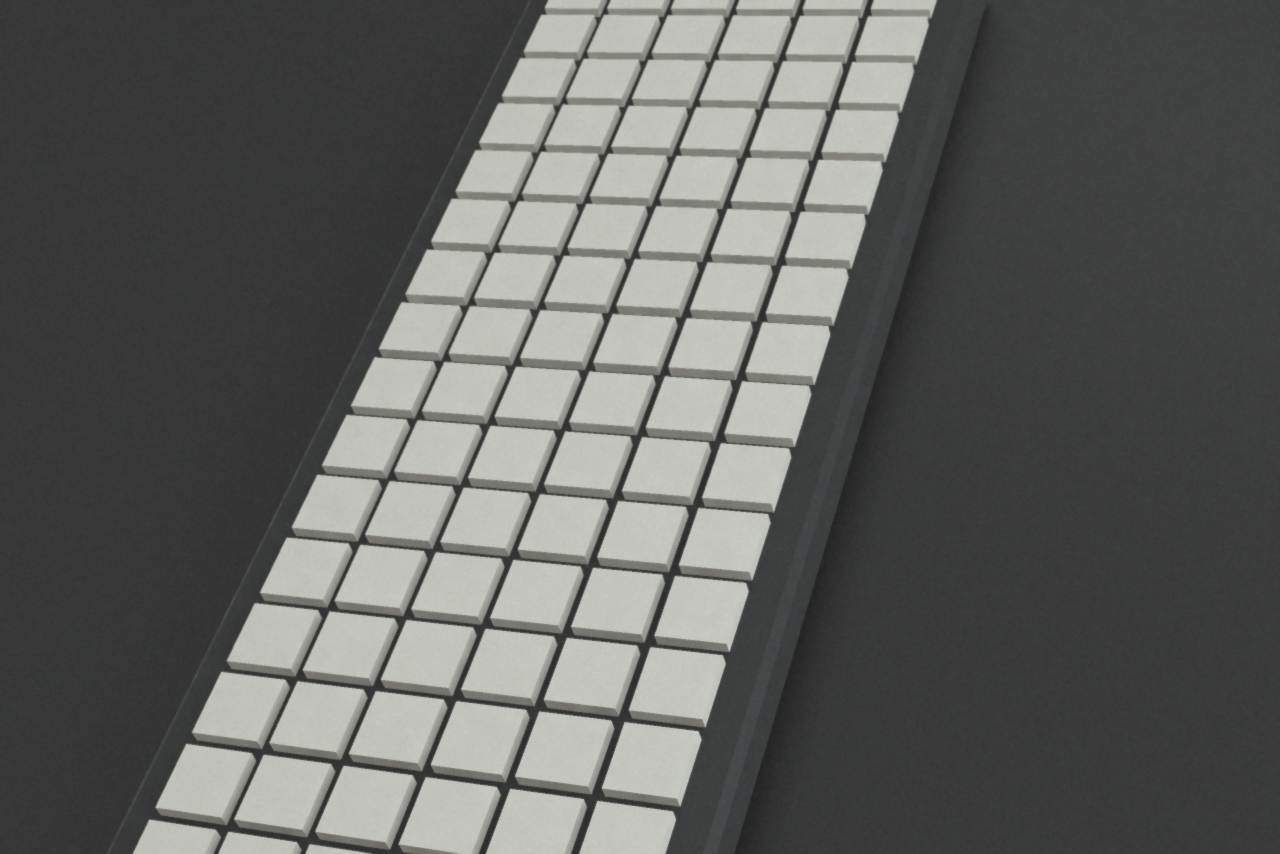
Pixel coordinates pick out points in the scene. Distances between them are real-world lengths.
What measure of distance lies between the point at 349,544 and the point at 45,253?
176mm

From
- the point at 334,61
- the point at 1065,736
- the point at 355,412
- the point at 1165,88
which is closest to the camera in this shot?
the point at 1065,736

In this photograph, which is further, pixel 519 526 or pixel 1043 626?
pixel 519 526

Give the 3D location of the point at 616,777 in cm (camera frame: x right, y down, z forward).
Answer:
(-0.5, 7.0, 44.2)

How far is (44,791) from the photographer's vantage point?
49.4cm

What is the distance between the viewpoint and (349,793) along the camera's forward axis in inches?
17.87

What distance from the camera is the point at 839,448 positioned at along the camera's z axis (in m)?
0.49

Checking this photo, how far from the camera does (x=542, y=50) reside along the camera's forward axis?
61.0 centimetres

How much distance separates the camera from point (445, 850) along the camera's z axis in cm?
43.9

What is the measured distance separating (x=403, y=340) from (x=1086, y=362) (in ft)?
0.54

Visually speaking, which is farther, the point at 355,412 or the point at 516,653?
the point at 355,412

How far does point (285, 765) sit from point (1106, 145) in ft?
0.85

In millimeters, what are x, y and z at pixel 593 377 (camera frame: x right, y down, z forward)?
(-11, -12, 520)

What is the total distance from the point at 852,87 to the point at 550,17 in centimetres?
9.8

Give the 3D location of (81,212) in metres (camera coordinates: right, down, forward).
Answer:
(-0.161, -0.062, 0.636)

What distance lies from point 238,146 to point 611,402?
0.606 ft

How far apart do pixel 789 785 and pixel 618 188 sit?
0.18 metres

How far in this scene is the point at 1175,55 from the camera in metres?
0.58

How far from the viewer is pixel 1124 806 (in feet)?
1.42

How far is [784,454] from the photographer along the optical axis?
490 millimetres

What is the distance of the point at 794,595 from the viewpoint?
469 millimetres

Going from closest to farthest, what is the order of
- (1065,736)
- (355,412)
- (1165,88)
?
1. (1065,736)
2. (355,412)
3. (1165,88)
